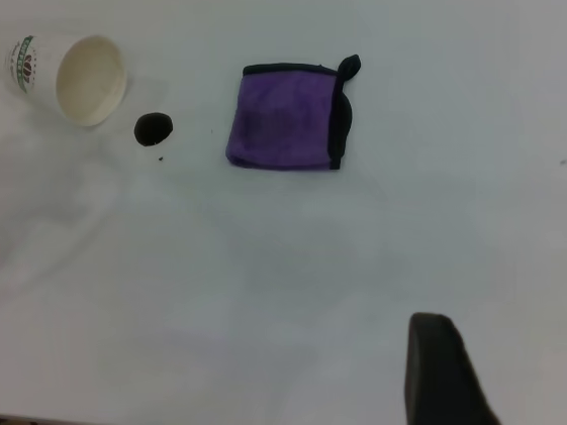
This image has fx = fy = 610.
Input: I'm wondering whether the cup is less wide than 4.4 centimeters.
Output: Nope.
